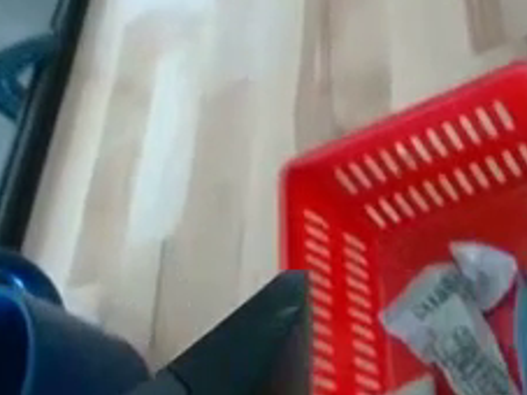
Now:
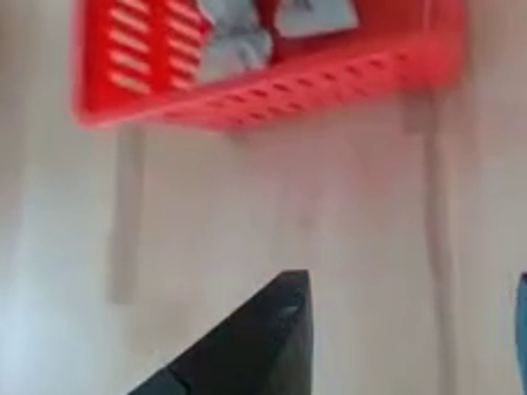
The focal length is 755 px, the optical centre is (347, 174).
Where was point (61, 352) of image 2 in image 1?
out of view
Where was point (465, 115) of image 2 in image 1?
out of view
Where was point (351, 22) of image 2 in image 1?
out of view
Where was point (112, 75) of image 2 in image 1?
out of view
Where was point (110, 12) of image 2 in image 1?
out of view
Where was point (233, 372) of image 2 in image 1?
on the gripper
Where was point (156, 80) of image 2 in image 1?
out of view
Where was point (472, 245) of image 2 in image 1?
out of view
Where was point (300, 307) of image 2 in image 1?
on the gripper
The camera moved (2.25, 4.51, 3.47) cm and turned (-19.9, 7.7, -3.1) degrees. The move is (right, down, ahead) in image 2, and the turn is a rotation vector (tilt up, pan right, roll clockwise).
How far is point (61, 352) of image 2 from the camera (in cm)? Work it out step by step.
In image 1: out of view, so can't triangulate
Depth ≈ 26.1 cm
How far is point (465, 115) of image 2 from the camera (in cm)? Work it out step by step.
In image 1: out of view, so can't triangulate
Depth ≈ 22.5 cm
